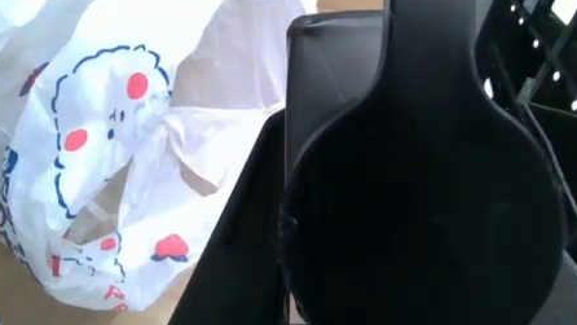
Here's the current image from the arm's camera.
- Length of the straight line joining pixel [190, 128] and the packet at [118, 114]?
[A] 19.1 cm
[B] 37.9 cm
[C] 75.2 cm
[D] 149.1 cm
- A
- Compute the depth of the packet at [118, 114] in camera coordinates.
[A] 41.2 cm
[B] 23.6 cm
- B
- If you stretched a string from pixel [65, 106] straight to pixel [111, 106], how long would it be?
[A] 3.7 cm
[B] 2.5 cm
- B
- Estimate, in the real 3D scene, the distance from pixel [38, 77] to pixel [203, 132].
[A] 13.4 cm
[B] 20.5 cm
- B
